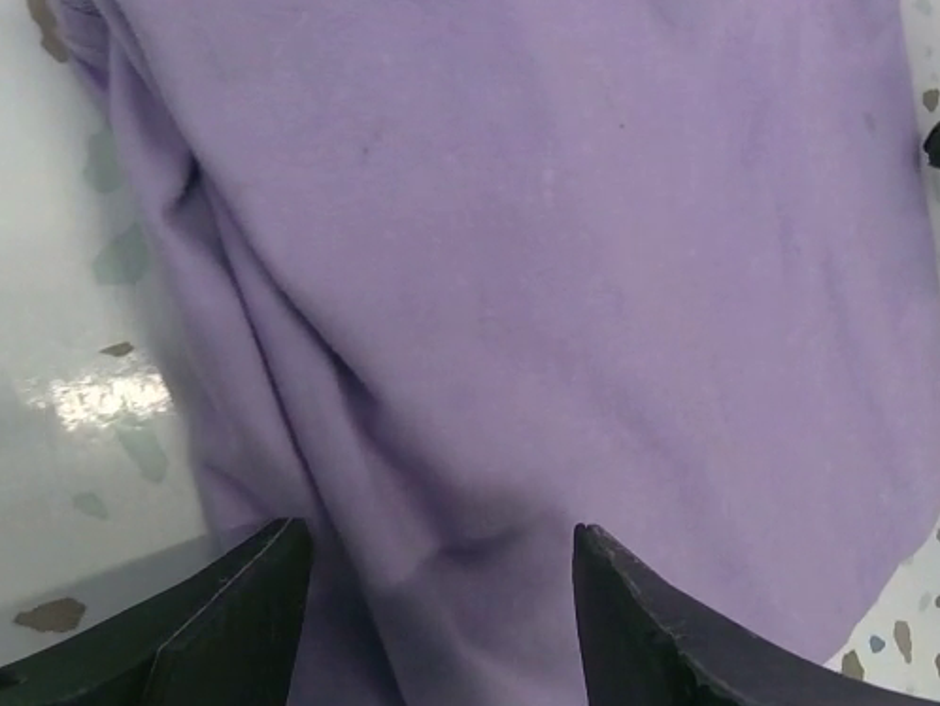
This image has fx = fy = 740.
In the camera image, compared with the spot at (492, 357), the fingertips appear lower.
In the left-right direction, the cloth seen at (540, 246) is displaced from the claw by 2 centimetres right.
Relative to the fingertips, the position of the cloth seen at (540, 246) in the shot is higher.
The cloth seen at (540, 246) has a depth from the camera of 18 centimetres.
